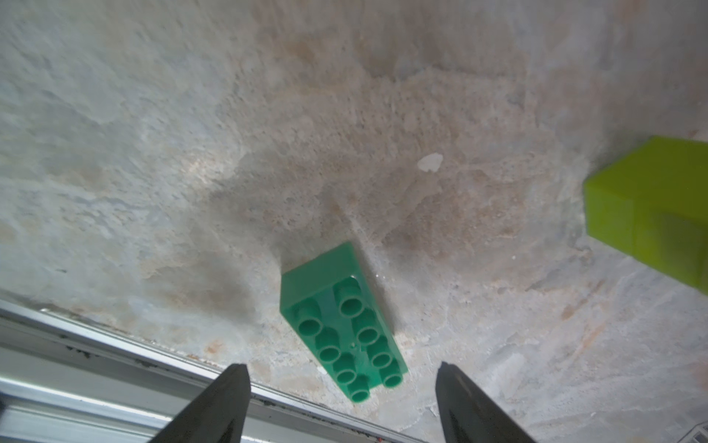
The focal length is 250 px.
Input: Please estimate the fingertips' distance from the lime-green brick near (638, 208). Give it in centimeters.
Output: 11.9 centimeters
